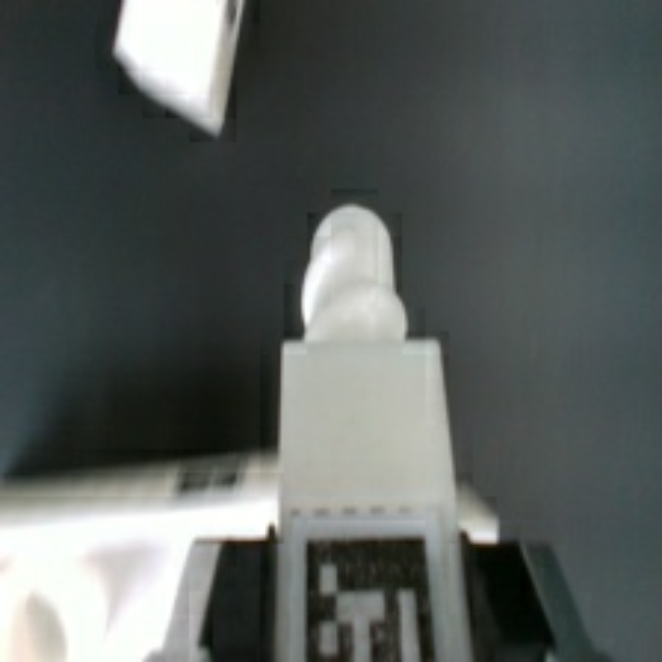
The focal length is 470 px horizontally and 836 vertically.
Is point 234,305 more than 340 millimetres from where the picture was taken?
No.
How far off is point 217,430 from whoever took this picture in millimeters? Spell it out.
One hundred eighty-five millimetres.
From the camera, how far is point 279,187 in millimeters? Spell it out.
One hundred eighty-four millimetres.
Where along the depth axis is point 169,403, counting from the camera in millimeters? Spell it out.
One hundred eighty-three millimetres.
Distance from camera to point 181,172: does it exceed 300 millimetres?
No.
